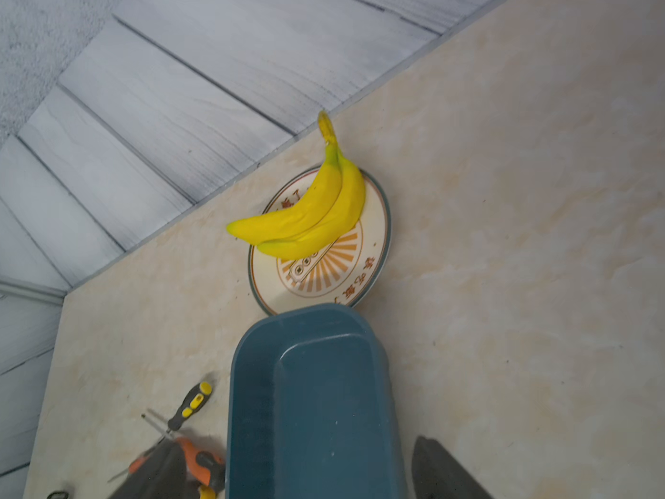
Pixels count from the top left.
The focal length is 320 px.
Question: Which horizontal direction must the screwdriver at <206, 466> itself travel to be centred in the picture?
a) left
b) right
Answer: b

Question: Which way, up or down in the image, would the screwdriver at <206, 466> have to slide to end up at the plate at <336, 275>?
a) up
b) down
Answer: a

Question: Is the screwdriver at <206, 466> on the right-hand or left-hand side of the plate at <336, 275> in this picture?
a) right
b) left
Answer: b

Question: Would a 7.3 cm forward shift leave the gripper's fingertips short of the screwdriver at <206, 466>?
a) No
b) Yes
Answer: b

